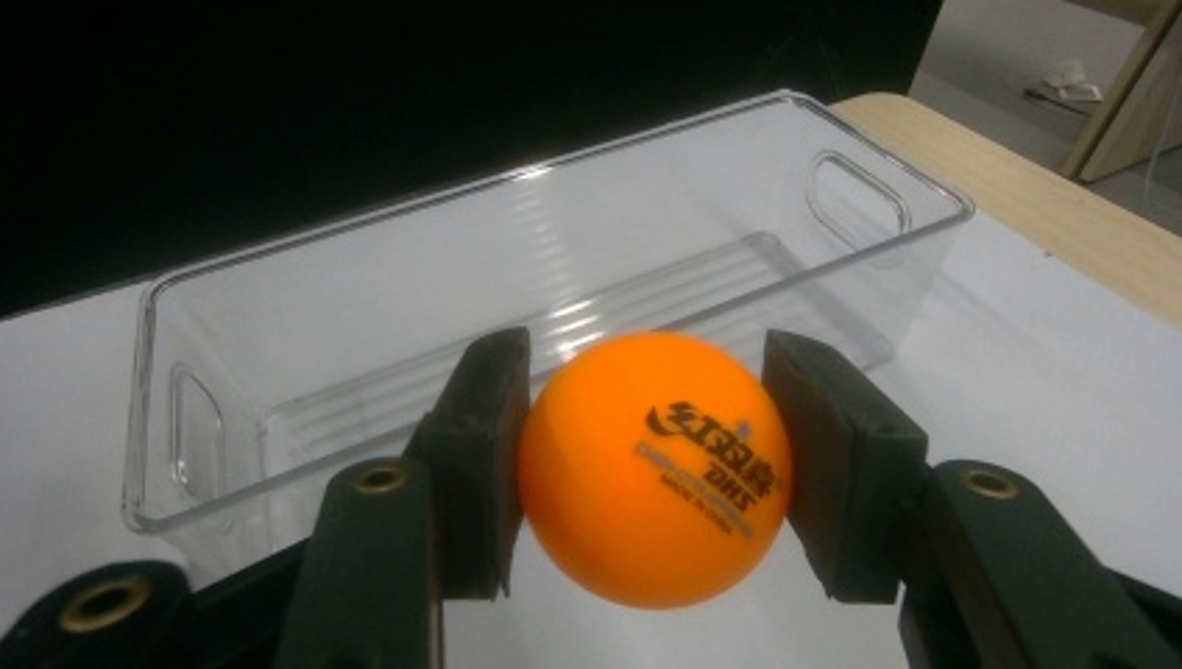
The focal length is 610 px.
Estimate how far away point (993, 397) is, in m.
0.234
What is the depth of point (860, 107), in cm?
43.6
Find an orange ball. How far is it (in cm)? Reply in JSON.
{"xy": [653, 452], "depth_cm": 6.7}
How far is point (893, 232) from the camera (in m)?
0.235
